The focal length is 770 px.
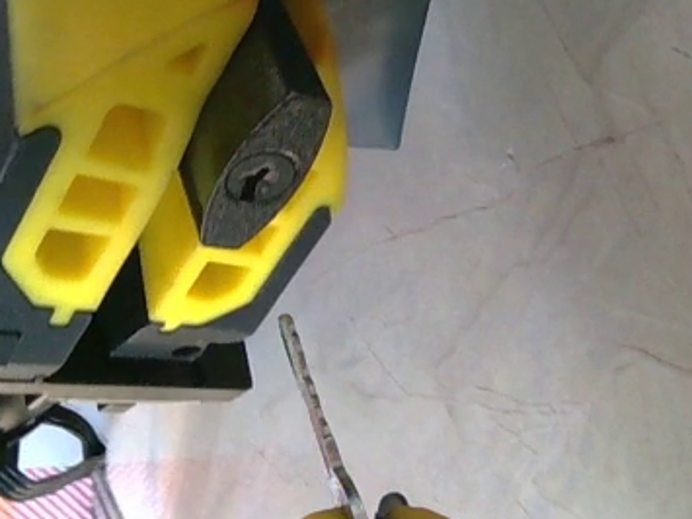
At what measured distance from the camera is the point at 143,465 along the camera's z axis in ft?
1.917

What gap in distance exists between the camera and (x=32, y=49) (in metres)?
0.105

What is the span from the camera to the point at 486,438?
20.1cm

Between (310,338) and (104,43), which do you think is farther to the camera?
(310,338)

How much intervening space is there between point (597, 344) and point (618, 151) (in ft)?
0.138

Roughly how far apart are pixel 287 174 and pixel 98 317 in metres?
0.054

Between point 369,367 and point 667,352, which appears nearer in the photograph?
point 667,352

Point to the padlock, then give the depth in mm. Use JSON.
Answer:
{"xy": [258, 159], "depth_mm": 113}

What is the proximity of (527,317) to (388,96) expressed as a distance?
0.063 meters

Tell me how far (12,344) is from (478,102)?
137mm

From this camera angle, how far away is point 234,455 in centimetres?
38.9

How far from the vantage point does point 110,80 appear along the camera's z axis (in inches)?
4.10

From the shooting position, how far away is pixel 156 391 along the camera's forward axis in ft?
0.526

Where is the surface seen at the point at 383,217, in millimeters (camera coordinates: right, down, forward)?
(13, -14, 258)

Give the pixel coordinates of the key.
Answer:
(318, 402)

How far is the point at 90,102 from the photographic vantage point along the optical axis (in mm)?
104

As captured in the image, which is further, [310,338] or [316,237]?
[310,338]

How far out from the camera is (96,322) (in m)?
0.148

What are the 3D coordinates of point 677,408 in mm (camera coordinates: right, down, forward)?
(64, 29, 146)
